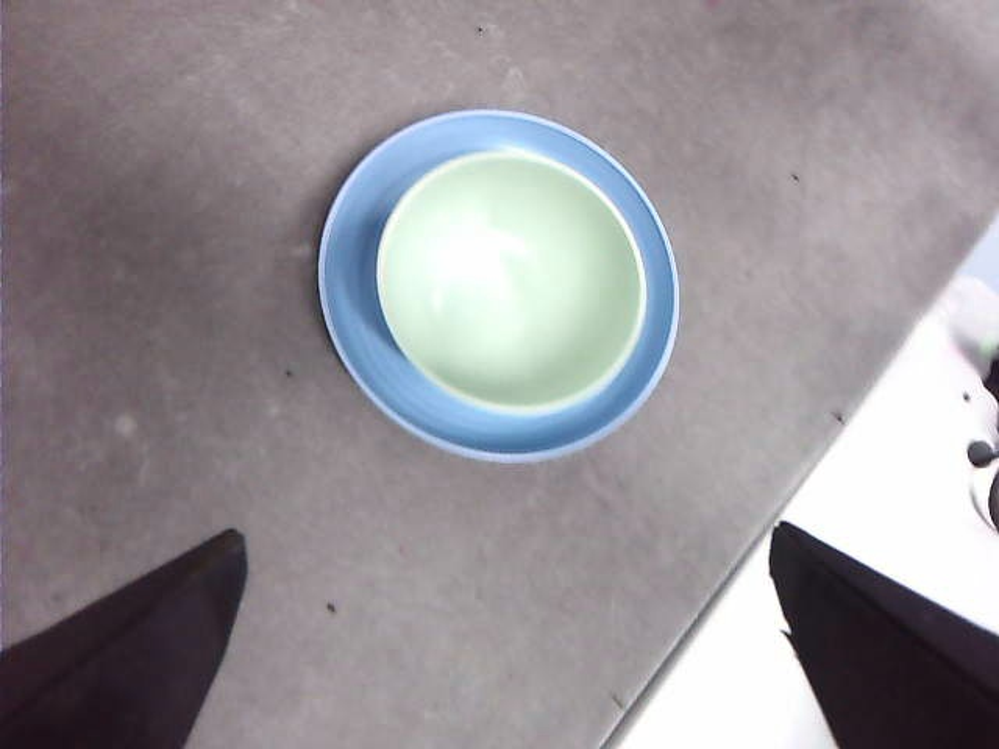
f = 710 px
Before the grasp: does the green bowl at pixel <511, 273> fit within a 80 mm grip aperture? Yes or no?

No

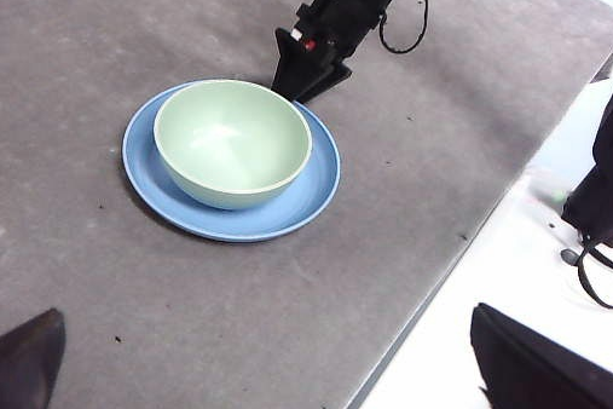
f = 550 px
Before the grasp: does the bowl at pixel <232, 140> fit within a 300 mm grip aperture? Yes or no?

Yes

